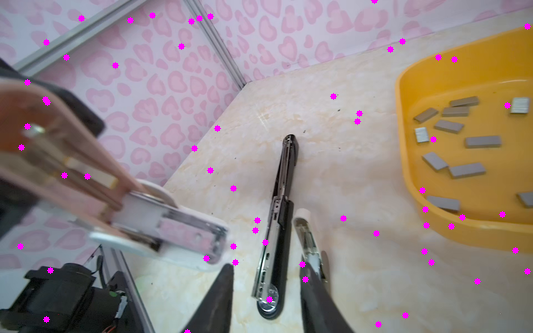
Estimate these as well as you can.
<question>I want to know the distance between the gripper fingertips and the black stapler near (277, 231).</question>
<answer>7.1 in</answer>
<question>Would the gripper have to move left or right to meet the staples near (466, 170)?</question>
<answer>right</answer>
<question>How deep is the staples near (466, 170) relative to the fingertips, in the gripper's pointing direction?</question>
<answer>4.8 in</answer>
